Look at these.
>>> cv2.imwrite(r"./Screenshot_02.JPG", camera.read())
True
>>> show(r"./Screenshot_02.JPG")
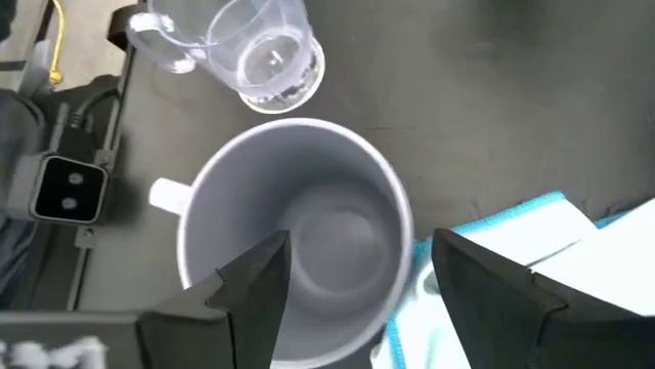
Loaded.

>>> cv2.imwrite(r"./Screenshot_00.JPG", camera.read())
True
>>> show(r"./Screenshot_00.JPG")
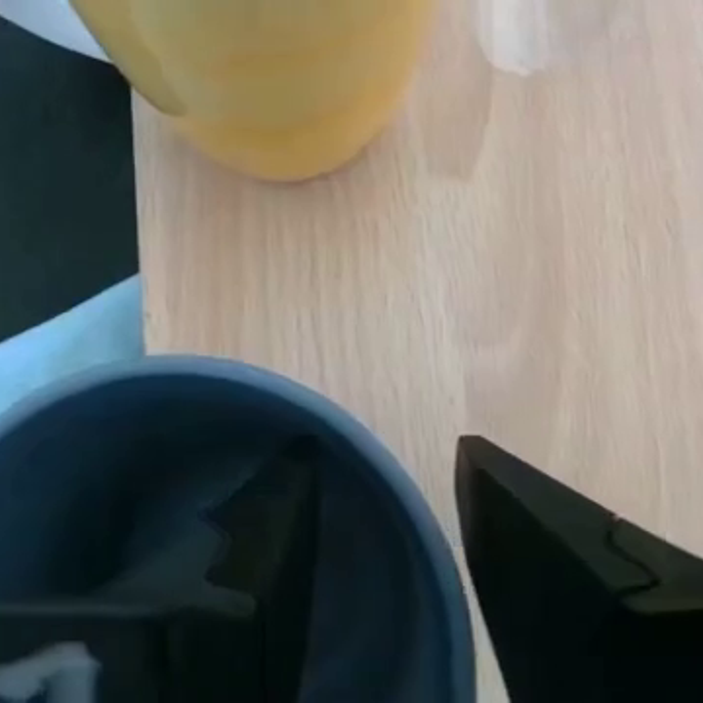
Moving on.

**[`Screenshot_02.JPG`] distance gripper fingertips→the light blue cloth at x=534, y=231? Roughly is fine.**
The distance separating the light blue cloth at x=534, y=231 from the fingertips is 4 inches.

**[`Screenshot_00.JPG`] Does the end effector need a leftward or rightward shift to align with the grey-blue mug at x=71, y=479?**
To center on the grey-blue mug at x=71, y=479, the arm must translate left.

